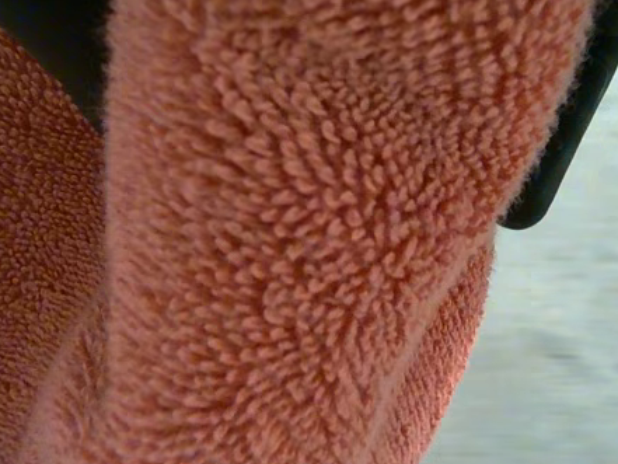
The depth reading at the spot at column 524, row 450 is 47.3 cm.
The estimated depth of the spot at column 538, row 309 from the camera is 52.6 cm.
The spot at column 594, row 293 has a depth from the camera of 52.8 cm.
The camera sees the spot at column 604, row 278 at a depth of 53.3 cm.
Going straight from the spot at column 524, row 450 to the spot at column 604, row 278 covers 19.0 cm.
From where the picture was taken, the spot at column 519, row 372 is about 50.2 cm away.
